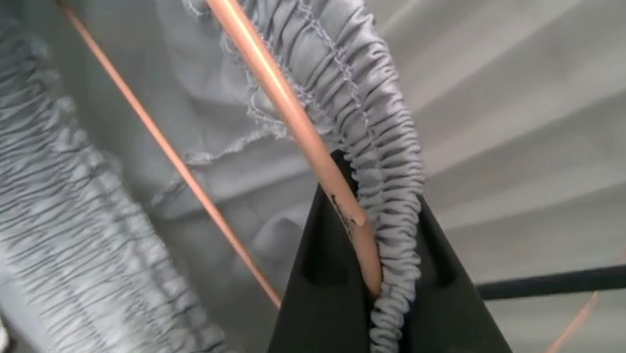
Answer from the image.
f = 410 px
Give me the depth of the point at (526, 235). 1.043 m
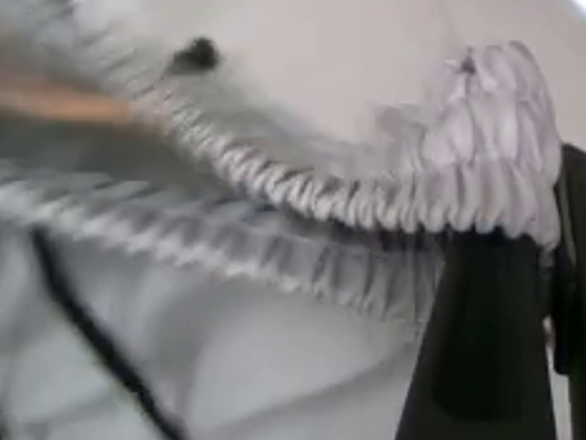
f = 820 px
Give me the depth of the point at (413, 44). 1.226 m
